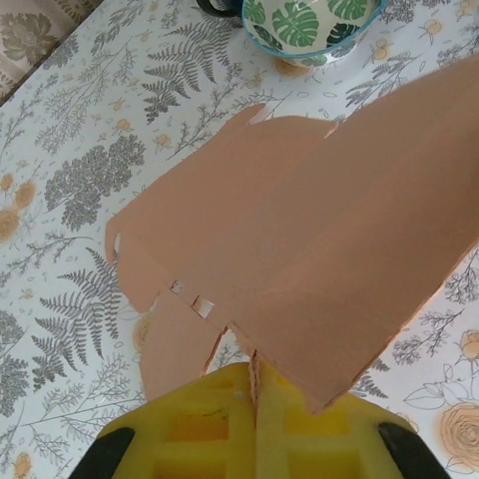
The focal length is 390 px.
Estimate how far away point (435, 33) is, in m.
0.329
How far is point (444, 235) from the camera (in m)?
0.084
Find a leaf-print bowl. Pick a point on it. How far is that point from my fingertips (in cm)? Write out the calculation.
Where the fingertips would meet: pixel (256, 382), depth ≈ 9.4 cm
Leaf-print bowl: pixel (306, 32), depth ≈ 36.0 cm
Forward = object depth - fingertip depth = 36.0 - 9.4 = 26.6 cm
Right of the fingertips ≈ 5.2 cm
Down from the fingertips ≈ -22.8 cm
Total distance = sqrt(forward^2 + right^2 + down^2) = sqrt(26.6^2 + 5.2^2 + (-22.8)^2) = 35.4 cm
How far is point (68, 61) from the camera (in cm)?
47.8
